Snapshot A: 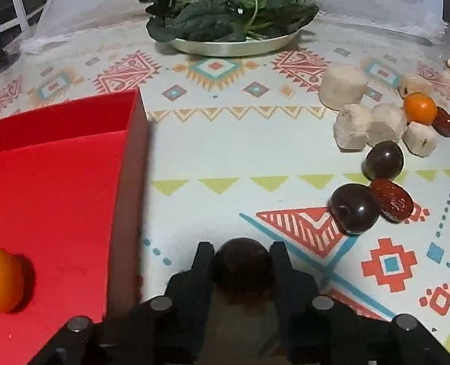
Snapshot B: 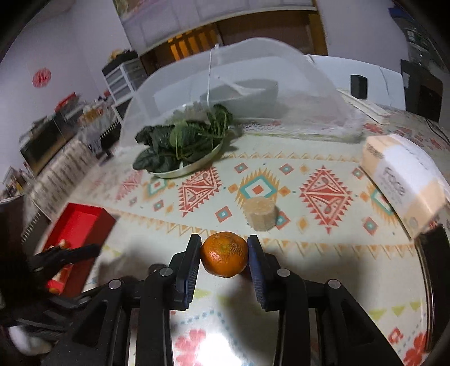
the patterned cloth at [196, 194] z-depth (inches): 10.1
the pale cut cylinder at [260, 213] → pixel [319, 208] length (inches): 3.1
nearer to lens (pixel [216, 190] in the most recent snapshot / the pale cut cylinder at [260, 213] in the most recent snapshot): pale cut cylinder at [260, 213] in the most recent snapshot
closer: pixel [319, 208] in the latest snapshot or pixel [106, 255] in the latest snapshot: pixel [319, 208] in the latest snapshot
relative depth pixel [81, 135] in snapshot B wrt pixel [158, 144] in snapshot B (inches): 29.9
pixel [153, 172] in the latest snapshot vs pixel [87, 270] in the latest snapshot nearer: pixel [87, 270] in the latest snapshot
